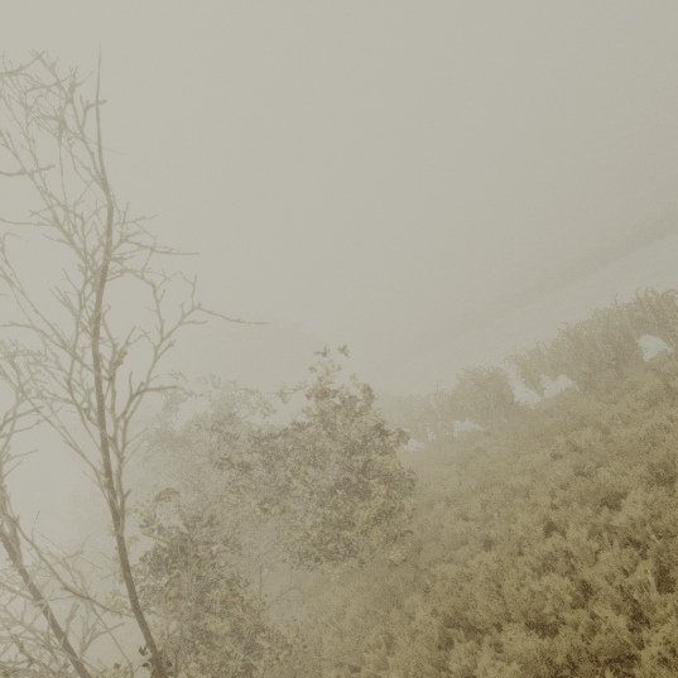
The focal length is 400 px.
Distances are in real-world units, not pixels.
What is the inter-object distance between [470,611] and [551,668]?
1.74 m

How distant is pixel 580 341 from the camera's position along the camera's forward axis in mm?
13489

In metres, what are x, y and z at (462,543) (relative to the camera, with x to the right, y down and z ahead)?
(2.79, 4.63, 8.68)

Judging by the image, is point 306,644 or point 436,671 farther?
point 306,644

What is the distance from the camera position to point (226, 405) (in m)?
13.2

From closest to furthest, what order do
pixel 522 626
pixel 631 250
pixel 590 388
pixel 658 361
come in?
pixel 522 626
pixel 658 361
pixel 590 388
pixel 631 250

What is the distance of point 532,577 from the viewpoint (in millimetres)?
6503

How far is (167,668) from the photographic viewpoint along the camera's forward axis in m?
4.85

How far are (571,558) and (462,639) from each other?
7.31ft

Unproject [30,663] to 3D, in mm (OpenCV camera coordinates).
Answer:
(-2995, 3178, 3954)

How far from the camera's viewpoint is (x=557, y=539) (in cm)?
667

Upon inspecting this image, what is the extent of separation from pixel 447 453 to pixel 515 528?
19.0 feet

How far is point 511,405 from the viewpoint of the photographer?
43.1 feet

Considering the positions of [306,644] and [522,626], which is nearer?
[522,626]

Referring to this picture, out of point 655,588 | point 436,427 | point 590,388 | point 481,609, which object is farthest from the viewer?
point 436,427

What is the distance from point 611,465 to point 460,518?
11.1 feet

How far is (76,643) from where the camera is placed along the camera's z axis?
19251 millimetres

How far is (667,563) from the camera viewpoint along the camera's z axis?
530cm

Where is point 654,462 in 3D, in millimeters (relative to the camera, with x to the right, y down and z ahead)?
(5714, 2255, 6852)

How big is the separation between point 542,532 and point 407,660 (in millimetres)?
3248

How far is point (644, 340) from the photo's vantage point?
1481 cm

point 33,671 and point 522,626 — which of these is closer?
point 33,671
